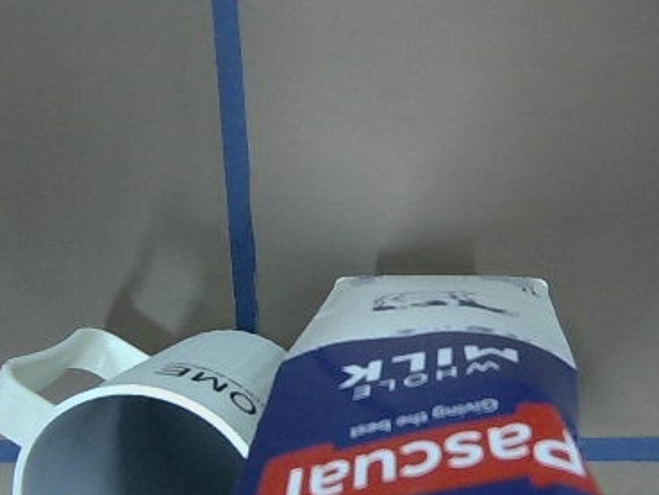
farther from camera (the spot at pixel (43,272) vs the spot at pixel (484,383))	the spot at pixel (43,272)
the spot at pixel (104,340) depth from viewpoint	32.8 cm
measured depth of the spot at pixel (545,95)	30.4 cm
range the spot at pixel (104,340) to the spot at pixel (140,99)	9.5 cm
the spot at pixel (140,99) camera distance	33.2 cm
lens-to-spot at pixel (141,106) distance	33.2 cm
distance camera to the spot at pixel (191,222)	33.4 cm
